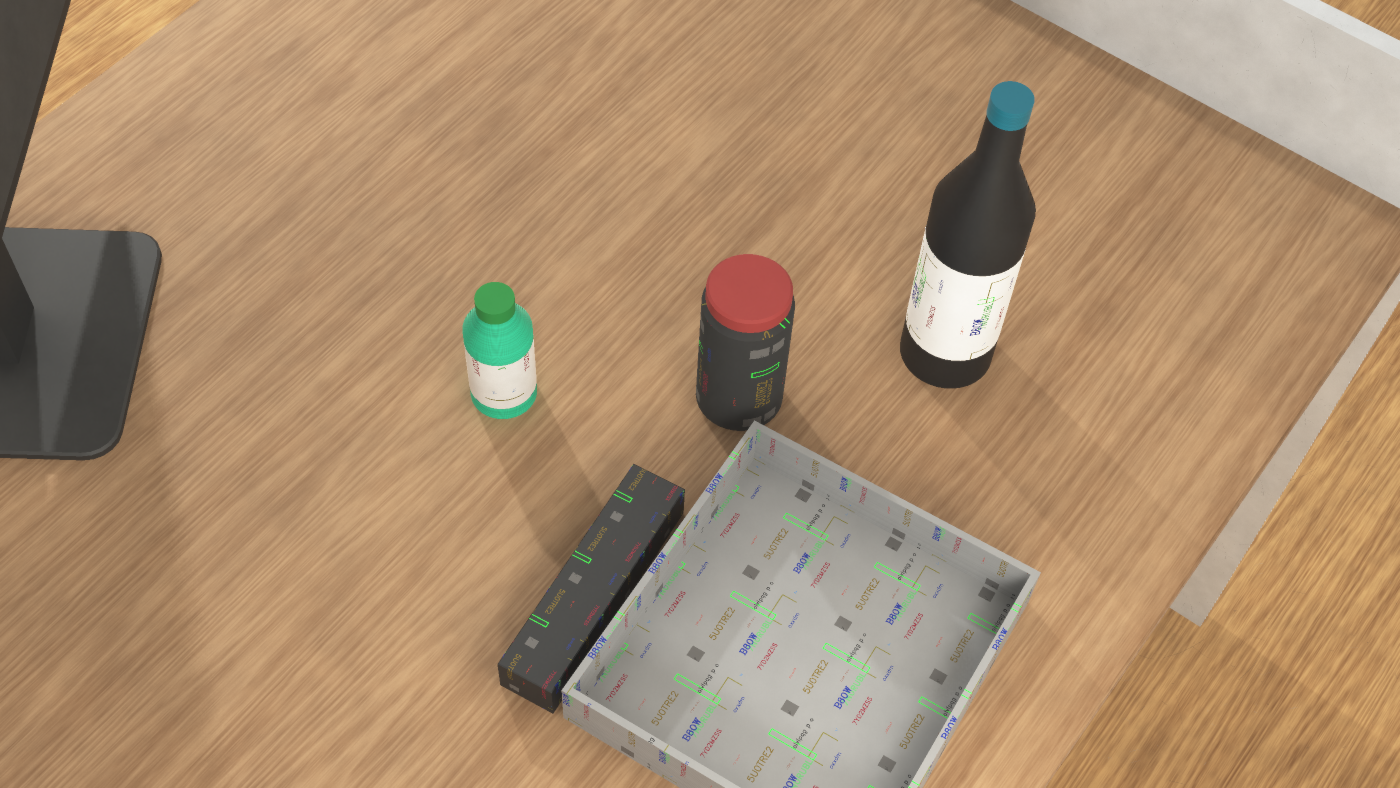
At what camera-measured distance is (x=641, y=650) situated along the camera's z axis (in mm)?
1306

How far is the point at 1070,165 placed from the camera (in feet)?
5.192

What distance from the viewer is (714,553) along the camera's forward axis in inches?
53.26

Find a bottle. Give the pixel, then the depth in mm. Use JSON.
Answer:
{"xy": [500, 353], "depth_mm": 1342}

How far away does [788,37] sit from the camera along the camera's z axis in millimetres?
1656

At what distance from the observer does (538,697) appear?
126.9 cm

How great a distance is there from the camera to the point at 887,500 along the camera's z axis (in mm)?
1335

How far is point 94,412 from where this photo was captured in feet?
4.572

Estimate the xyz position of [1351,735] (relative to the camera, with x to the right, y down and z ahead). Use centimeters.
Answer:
(77.7, 40.7, 213.6)

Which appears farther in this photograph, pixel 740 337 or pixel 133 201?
pixel 133 201

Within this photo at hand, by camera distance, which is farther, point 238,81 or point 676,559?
point 238,81

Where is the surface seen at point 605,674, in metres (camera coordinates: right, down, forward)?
(-0.068, 0.203, 1.295)

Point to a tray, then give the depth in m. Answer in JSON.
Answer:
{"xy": [799, 633], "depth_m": 1.319}

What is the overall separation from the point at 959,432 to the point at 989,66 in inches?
15.87

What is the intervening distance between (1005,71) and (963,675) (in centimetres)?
61.1

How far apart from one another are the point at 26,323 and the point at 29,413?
8.3 cm

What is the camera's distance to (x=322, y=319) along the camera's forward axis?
1.462 m

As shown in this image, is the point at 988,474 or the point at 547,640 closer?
the point at 547,640

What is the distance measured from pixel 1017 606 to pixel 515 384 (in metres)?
0.414
